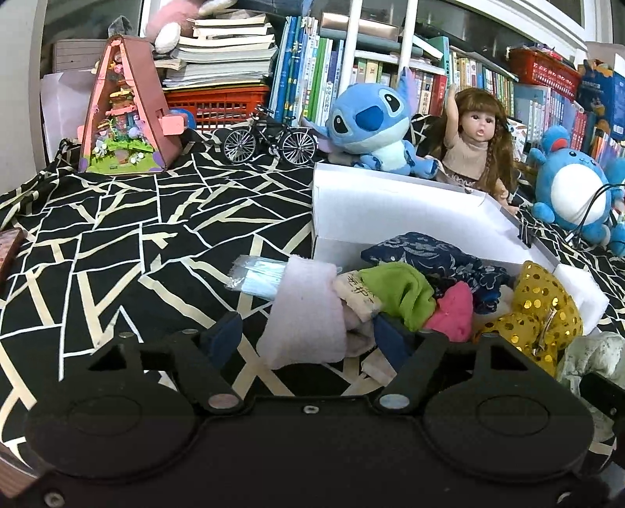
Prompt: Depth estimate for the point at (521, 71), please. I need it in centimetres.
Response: around 51.1 cm

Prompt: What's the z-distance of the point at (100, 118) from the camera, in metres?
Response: around 0.360 m

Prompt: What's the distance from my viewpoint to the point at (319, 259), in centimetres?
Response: around 23.3 cm

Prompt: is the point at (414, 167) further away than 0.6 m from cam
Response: no

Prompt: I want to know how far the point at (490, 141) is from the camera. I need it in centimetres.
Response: around 45.0 cm

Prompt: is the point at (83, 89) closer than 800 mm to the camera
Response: yes

